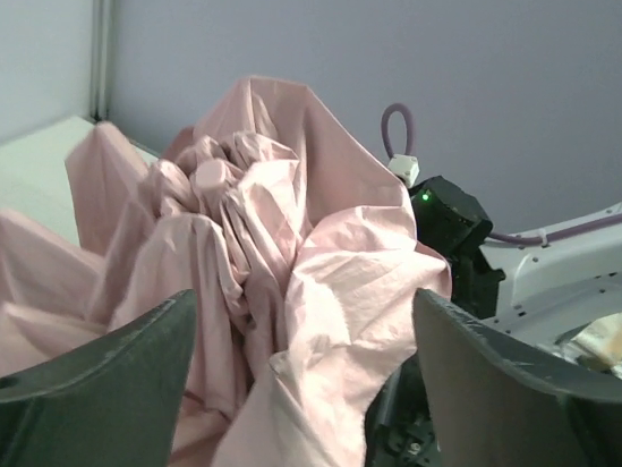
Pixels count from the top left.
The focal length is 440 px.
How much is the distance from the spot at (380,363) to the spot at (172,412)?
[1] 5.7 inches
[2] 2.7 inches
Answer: [1] 5.7 inches
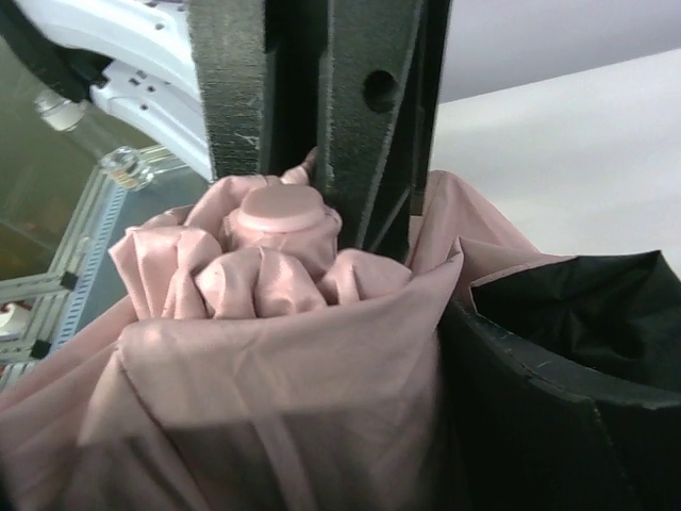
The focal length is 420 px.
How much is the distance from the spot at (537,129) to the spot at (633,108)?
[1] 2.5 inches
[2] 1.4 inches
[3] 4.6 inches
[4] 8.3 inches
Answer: [3] 4.6 inches
